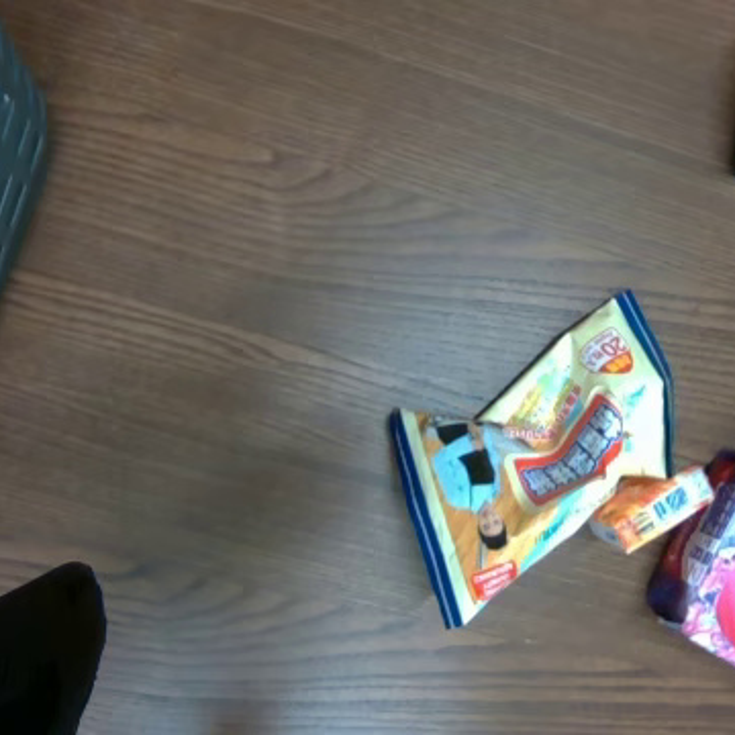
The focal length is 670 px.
1. Tell me how much farther the gripper must advance to line up with the yellow packet located at [509, 472]. (in cm)
28 centimetres.
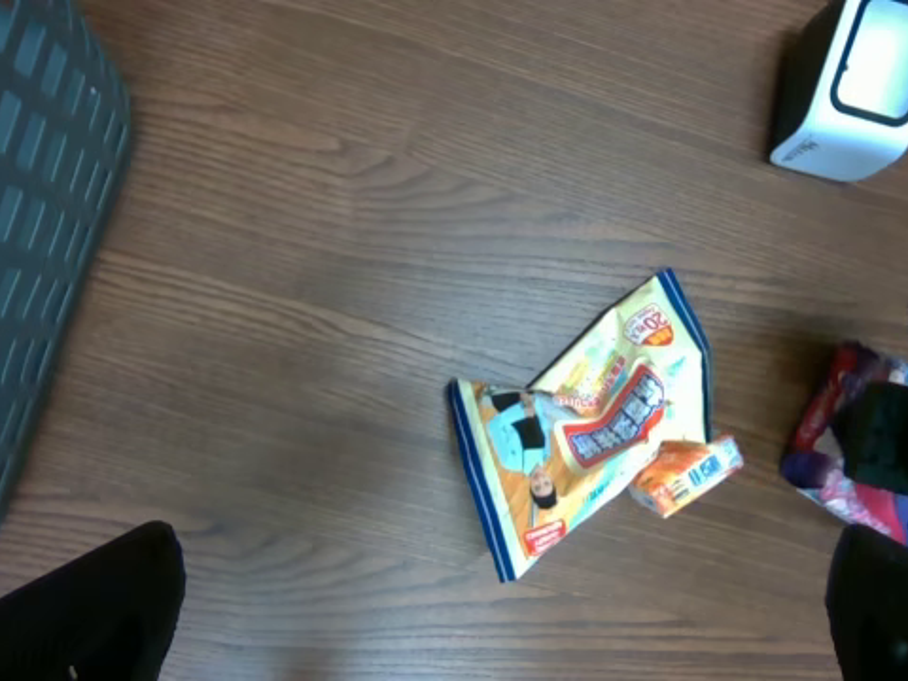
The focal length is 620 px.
2. Tell me how much farther the gripper must advance to line up with the yellow packet located at [558, 437]. (in cm)
28 centimetres.
